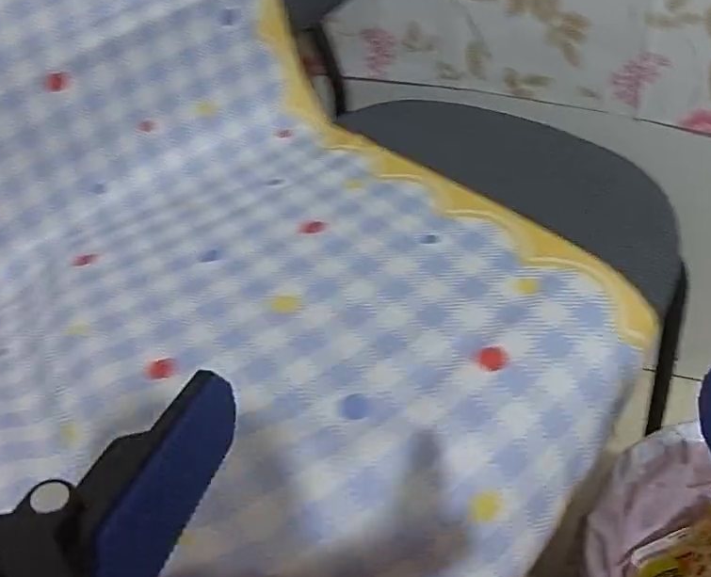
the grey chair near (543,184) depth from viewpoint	385 mm
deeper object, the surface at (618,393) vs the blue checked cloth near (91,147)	the blue checked cloth near (91,147)
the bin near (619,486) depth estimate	406 mm
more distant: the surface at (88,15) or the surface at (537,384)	the surface at (88,15)
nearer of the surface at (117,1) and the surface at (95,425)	the surface at (95,425)
